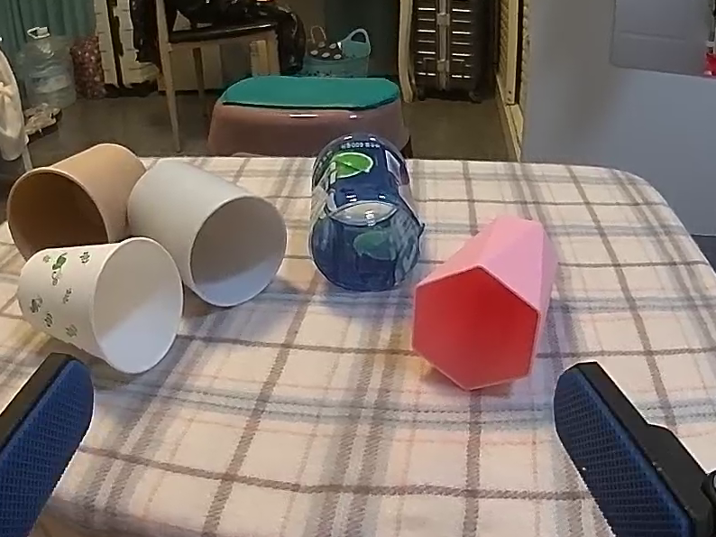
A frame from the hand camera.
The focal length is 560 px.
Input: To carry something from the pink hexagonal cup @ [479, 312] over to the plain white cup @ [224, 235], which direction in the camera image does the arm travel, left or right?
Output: left
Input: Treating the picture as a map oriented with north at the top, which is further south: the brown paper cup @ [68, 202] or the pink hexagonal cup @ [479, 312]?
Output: the pink hexagonal cup
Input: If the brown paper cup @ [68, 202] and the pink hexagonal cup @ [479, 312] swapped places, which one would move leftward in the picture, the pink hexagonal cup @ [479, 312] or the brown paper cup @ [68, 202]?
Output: the pink hexagonal cup
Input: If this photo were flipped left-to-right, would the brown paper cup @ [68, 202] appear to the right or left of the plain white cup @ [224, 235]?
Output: right
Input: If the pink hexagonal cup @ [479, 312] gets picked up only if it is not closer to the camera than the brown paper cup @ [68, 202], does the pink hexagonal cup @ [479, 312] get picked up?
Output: no
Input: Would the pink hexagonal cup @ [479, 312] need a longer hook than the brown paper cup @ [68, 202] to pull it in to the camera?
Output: no
